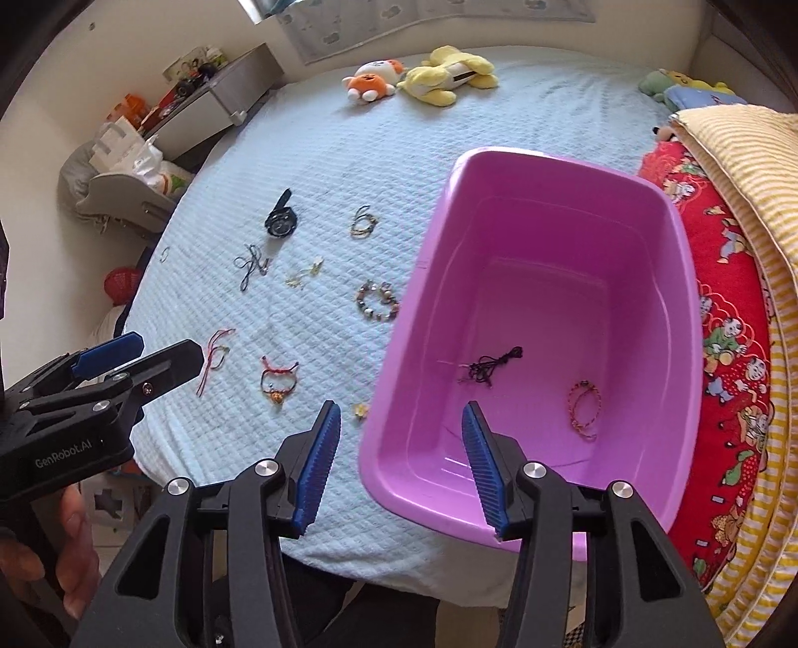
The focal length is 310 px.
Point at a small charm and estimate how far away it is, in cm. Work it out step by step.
Location: (383, 291)
Edge pixels: (375, 319), (379, 284)
Apparent span = sqrt((379 - 375)^2 + (319 - 284)^2) = 35 px
Real span ≈ 5.5 cm
Distance from the camera = focal length * real span / apparent span = 310 * 5.5 / 35 = 48.7 cm
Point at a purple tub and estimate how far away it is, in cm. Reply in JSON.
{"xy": [566, 261], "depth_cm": 37.8}
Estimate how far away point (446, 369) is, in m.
0.357
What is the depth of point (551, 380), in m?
0.356
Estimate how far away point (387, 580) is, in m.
0.318
